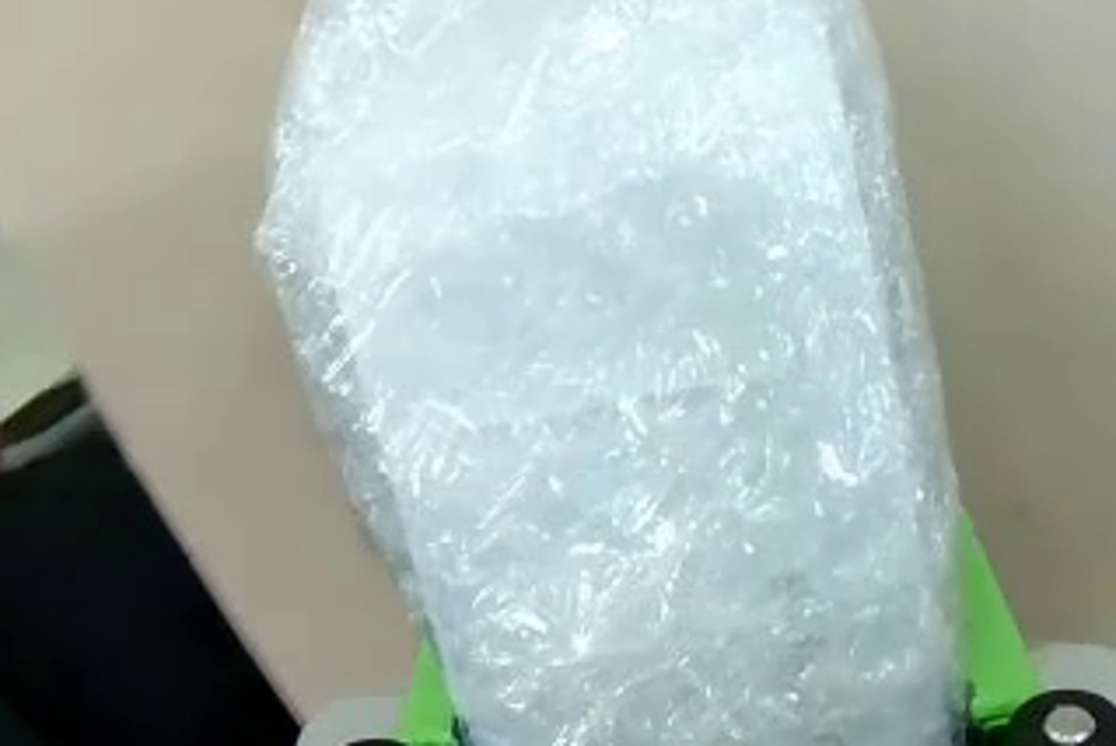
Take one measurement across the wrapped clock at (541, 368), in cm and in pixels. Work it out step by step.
True span ≈ 5.3 cm
Edge pixels: (317, 408), (920, 301)
Span in the image = √((920 − 317)² + (408 − 301)²) = 612 px
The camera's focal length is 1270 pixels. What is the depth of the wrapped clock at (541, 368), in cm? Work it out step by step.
Depth = focal length × true span ÷ span in the image = 1270 × 5.3 ÷ 612 = 11.0 cm
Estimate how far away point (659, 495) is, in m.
0.10
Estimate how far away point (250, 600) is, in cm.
28.7
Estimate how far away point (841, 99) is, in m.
0.10
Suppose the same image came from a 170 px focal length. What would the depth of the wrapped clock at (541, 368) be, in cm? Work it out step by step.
Depth = focal length × true span ÷ span in the image = 170 × 5.3 ÷ 612 = 1.5 cm
